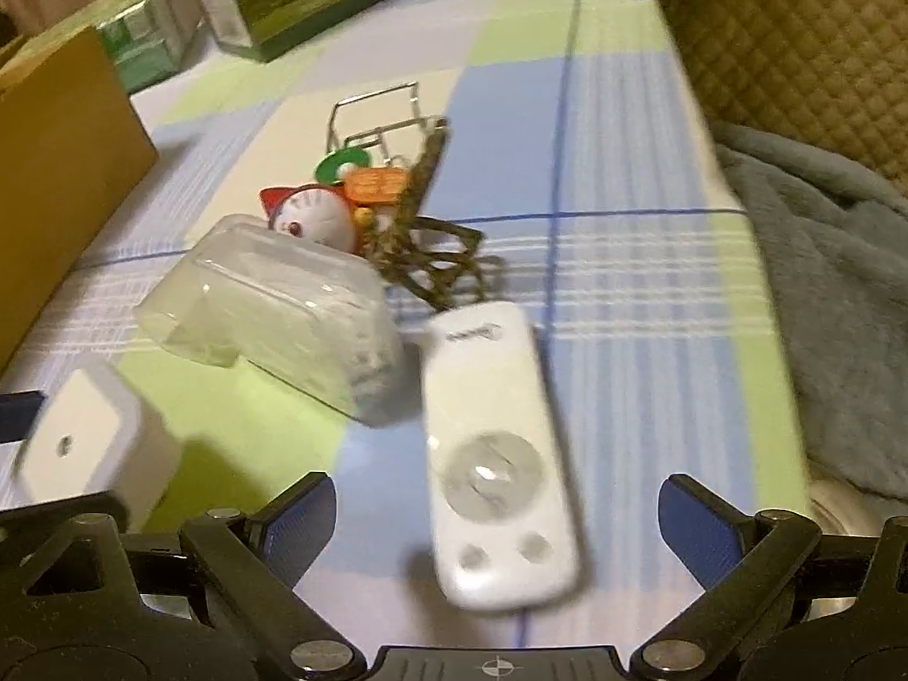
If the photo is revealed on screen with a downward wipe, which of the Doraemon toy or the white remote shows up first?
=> The Doraemon toy
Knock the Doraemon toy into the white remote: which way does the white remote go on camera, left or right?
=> Right
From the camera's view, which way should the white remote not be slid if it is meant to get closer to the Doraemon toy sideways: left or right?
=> Right
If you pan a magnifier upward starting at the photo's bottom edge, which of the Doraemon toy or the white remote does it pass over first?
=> The white remote
